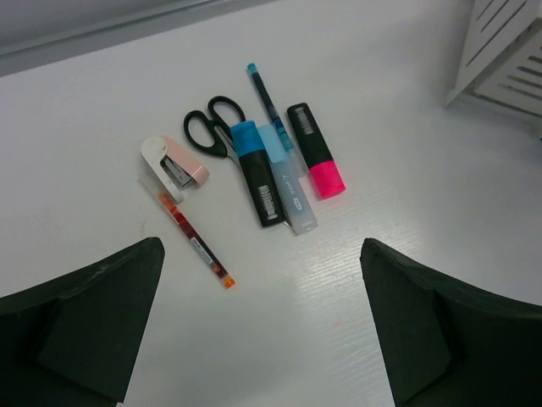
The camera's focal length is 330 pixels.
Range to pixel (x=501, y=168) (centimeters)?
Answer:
34.8 cm.
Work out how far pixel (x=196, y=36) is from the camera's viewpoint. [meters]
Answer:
Somewhere near 0.377 m.
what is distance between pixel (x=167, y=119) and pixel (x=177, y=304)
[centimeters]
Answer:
Roughly 18.9 cm.
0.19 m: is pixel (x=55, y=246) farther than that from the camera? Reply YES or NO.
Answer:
YES
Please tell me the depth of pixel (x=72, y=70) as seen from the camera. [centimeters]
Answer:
Approximately 36.0 cm.
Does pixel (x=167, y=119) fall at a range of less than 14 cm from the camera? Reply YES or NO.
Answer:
NO
